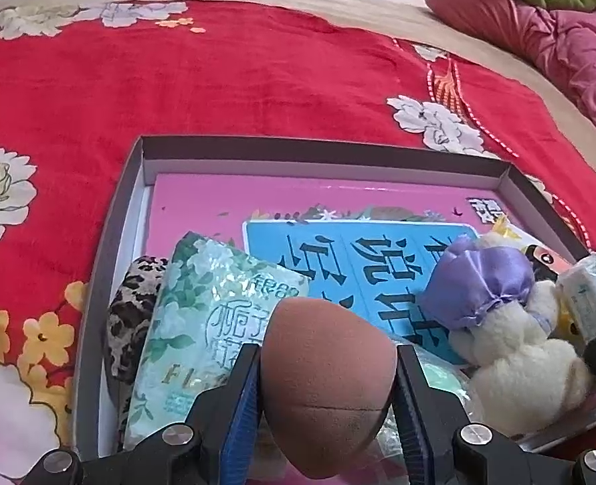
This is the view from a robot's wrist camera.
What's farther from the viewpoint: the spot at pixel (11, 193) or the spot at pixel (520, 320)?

The spot at pixel (11, 193).

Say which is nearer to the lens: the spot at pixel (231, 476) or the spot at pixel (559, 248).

The spot at pixel (231, 476).

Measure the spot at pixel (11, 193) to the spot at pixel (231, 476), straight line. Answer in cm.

23.6cm.

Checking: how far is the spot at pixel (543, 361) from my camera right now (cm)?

15.5cm.

